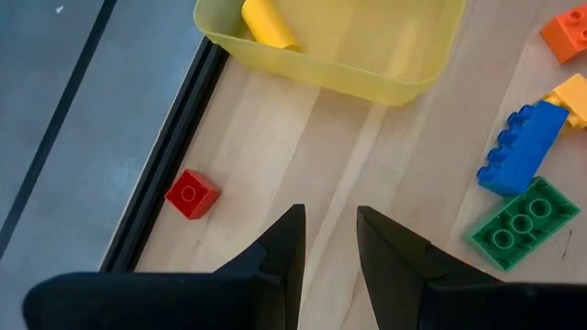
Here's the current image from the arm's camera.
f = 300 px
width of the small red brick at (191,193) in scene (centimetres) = 4
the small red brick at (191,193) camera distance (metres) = 0.26
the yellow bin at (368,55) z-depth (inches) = 10
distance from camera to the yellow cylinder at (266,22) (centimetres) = 25
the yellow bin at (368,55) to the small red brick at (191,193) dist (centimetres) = 20
